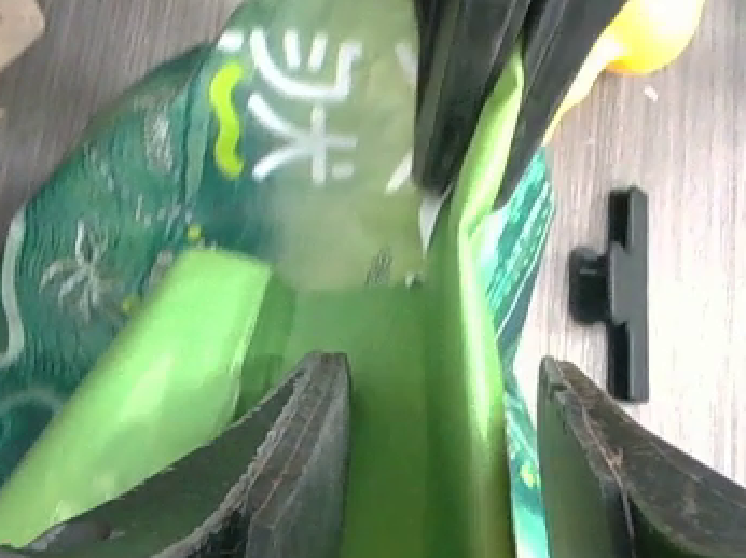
**To help a person at the camera spot the black clip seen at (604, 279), should I tell them it's right or left of the green pouch?**
right

**Sweeping the gripper from the image's right edge toward its left edge, which object does it meet first, the black clip or the green pouch?**
the black clip

**Assuming they are the same real size, which would fill less of this camera's frame, the green pouch or the black clip?**
the black clip

**If a depth image from this camera shows near things brighter, would the black clip appear darker than the green pouch?**
yes

